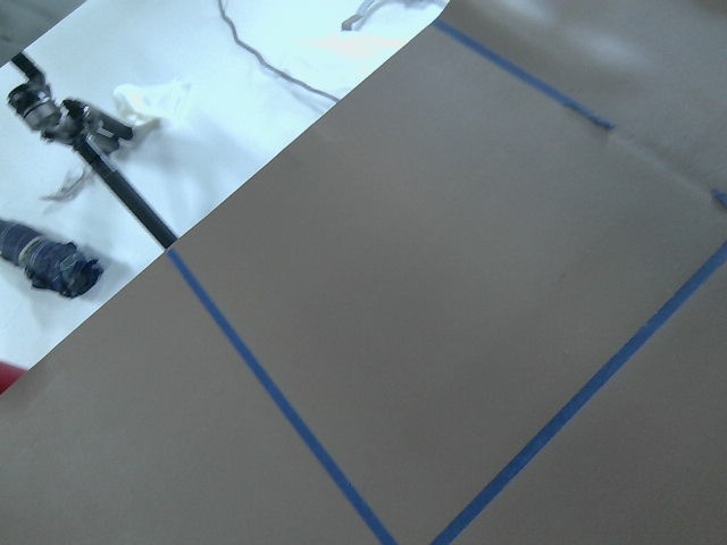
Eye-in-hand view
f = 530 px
Along the camera's viewing axis, the spot at (x=350, y=143) is 58 cm out.
Depth comparison of the spot at (x=496, y=411) and the spot at (x=262, y=36): the farther is the spot at (x=262, y=36).
Measured point to point, the spot at (x=262, y=36) and the spot at (x=86, y=239) are 43 cm apart.
From the spot at (x=350, y=143) to the spot at (x=186, y=174) it is 32 cm.
From the lens, the spot at (x=186, y=174) is about 79 cm away.
